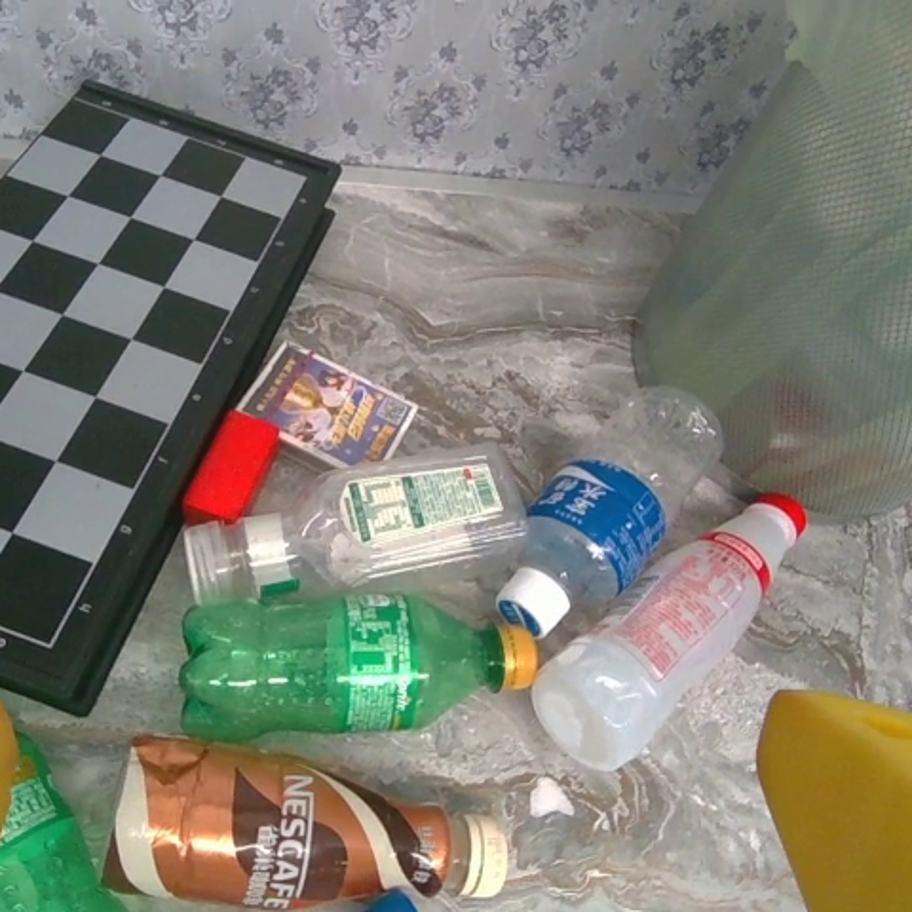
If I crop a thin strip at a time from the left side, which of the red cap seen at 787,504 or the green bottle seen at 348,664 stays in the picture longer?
the red cap
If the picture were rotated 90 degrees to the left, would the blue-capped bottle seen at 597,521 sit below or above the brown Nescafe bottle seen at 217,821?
above
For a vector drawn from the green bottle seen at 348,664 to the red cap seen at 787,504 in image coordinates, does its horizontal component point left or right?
right
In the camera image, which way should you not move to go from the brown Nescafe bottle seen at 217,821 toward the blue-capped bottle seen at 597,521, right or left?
left
